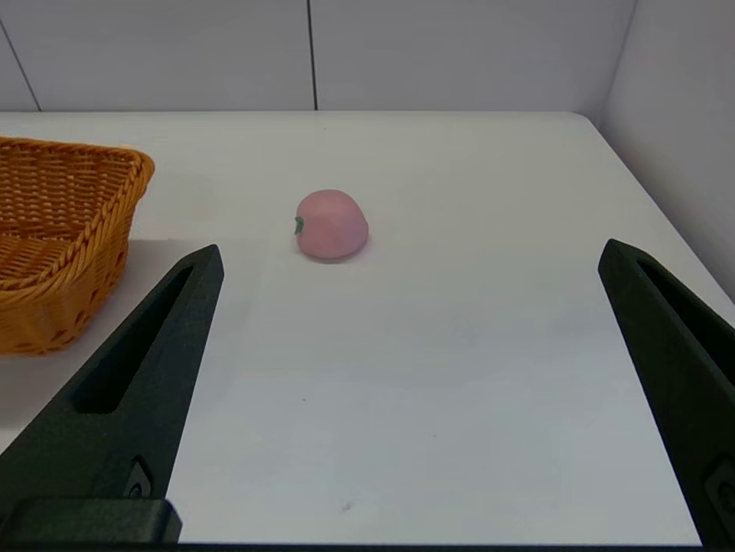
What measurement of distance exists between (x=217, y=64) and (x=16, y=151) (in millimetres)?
315

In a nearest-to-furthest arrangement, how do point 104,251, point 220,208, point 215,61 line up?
point 104,251, point 220,208, point 215,61

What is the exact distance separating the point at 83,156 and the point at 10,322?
166mm

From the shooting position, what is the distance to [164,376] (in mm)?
86

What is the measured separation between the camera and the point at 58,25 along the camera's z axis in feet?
1.921

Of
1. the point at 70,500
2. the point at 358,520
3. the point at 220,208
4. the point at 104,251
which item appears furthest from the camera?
the point at 220,208

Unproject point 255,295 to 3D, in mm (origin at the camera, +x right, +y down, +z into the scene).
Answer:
(-91, 16, 396)

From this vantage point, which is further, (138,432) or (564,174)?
(564,174)

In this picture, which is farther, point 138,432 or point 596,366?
point 596,366

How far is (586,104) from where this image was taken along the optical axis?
68.2cm

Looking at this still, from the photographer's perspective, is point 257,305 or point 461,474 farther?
point 257,305

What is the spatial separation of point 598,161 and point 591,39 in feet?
0.538

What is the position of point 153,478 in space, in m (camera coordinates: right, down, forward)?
(-0.037, 0.035, 0.080)

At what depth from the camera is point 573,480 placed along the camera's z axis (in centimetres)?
29.0

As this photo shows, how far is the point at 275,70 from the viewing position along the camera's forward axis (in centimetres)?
63.9

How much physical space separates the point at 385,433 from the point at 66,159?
1.109 ft

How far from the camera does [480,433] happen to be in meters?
0.311

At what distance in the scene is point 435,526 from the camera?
266 millimetres

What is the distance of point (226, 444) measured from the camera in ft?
0.970

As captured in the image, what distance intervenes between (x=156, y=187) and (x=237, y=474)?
350 millimetres

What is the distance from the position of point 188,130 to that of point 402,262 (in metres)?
0.367

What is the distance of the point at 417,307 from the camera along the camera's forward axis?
15.55 inches

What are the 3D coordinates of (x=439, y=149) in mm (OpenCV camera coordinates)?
(83, -149, 597)
